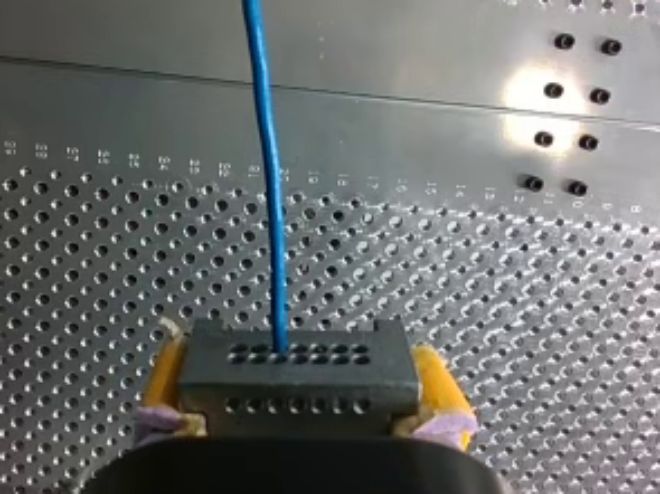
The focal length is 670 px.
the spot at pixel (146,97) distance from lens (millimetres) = 429
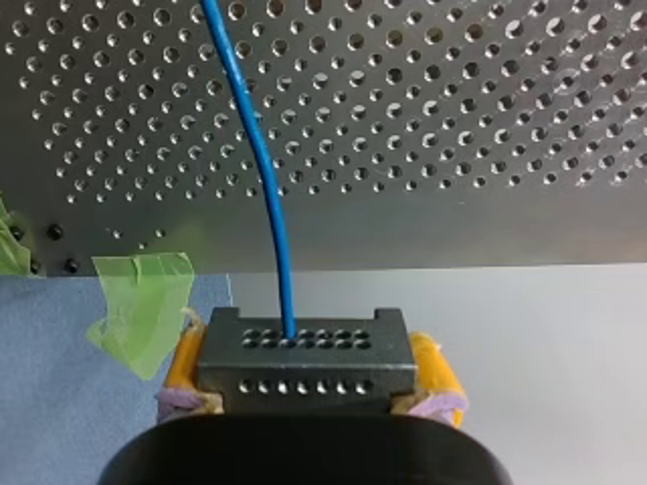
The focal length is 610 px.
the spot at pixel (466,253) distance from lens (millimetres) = 411
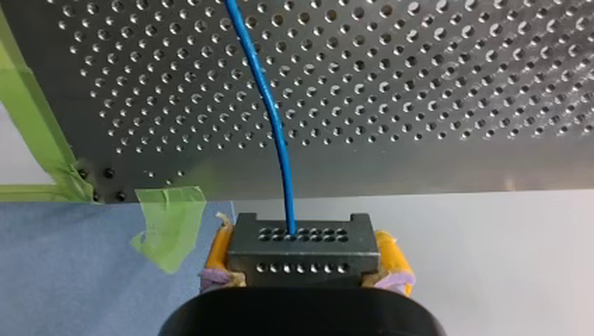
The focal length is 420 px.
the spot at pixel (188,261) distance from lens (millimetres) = 563
